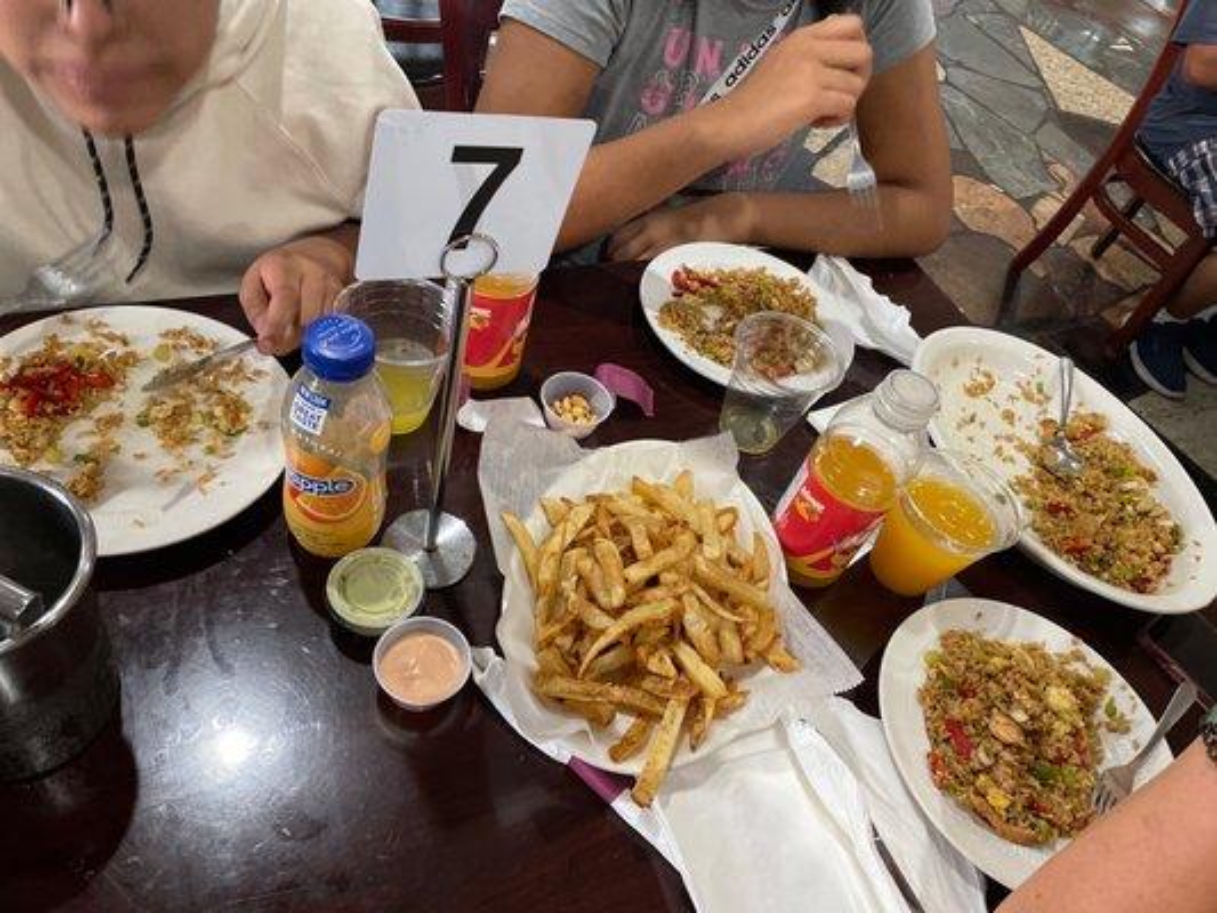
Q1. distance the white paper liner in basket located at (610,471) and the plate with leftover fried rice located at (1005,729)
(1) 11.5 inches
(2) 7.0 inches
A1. (1) 11.5 inches

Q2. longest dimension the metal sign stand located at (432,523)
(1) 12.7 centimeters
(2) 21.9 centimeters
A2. (2) 21.9 centimeters

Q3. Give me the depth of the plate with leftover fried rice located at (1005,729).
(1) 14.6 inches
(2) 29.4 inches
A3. (2) 29.4 inches

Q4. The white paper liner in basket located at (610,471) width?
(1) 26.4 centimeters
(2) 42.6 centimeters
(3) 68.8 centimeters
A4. (1) 26.4 centimeters

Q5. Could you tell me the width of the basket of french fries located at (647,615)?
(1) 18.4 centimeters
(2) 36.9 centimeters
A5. (1) 18.4 centimeters

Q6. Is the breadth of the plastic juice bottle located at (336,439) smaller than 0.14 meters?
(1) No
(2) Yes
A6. (2) Yes

